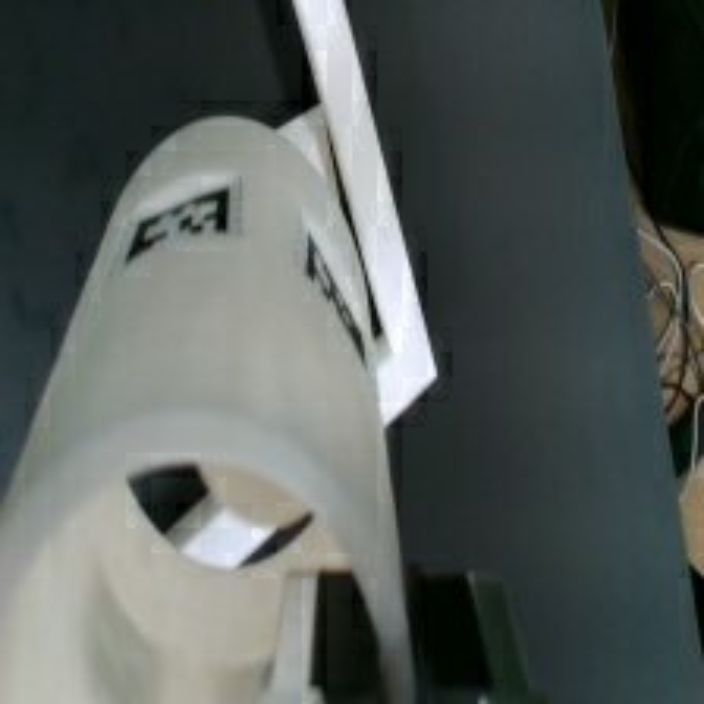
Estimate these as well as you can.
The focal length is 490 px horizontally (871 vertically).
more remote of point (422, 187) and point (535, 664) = point (535, 664)
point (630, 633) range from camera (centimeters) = 37.1
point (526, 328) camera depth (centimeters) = 32.4
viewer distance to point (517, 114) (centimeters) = 30.4
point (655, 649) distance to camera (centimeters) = 37.7
